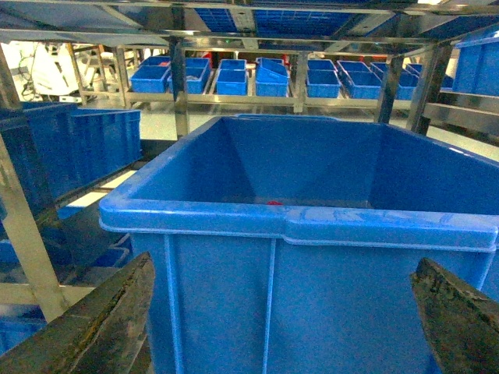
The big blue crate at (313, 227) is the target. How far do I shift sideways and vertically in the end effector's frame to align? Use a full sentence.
It's 23 millimeters right and 35 millimeters down in the gripper's frame.
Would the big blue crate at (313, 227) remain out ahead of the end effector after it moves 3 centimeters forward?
Yes.
